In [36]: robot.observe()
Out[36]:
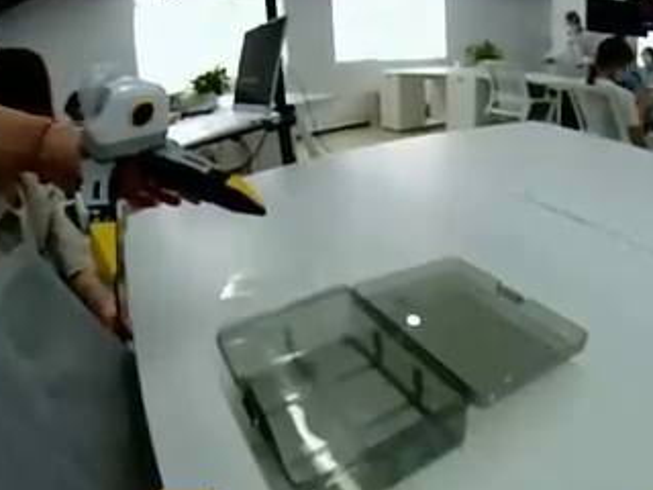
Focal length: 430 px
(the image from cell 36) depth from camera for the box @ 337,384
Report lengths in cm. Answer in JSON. {"estimate_cm": 31.0}
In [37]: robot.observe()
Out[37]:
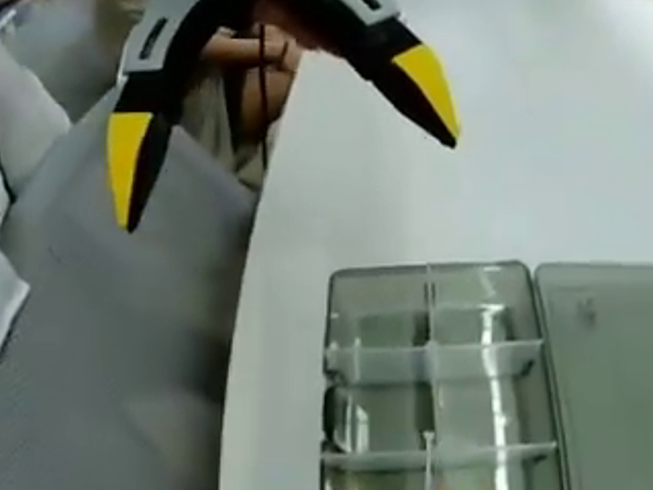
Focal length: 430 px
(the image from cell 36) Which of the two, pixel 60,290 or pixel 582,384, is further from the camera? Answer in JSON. {"estimate": "pixel 60,290"}
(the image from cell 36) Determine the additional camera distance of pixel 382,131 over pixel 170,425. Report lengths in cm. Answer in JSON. {"estimate_cm": 469.5}
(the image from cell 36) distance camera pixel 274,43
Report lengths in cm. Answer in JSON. {"estimate_cm": 94.4}
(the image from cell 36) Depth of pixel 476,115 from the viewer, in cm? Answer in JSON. {"estimate_cm": 370.1}
